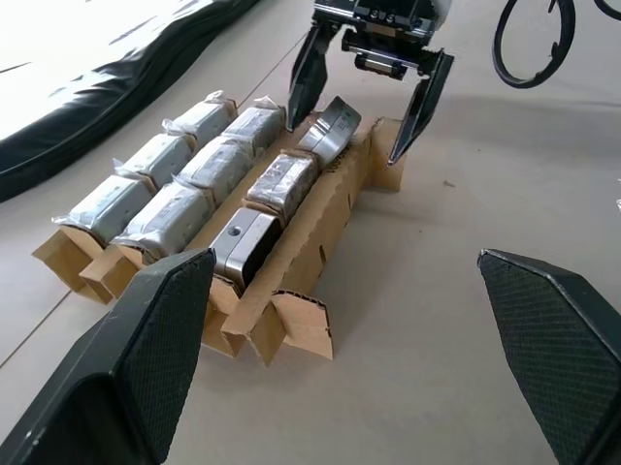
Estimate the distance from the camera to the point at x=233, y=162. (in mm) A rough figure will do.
226

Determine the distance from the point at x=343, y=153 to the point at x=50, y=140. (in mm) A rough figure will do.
252

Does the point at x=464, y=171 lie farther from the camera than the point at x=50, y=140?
No.

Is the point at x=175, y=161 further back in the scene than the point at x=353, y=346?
Yes.

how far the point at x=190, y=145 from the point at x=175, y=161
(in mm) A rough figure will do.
18

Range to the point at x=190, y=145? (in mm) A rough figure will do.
256

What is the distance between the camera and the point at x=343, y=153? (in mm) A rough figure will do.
241

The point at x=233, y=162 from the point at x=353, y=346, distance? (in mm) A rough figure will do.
125

